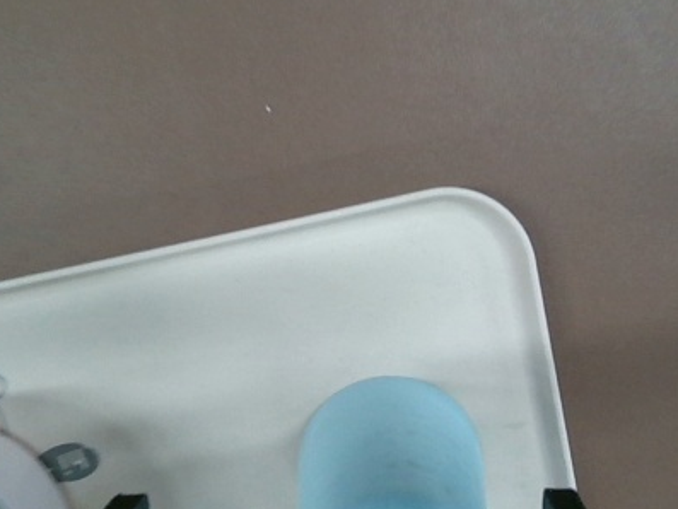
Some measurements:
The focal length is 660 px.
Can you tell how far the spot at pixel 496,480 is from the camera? 10.5 inches.
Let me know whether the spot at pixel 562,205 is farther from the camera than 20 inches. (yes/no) No.
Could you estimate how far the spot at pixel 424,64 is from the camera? 9.8 inches.
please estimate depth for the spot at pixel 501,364 10.3 inches.
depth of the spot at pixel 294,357 10.4 inches.
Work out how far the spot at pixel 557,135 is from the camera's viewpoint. 9.9 inches.
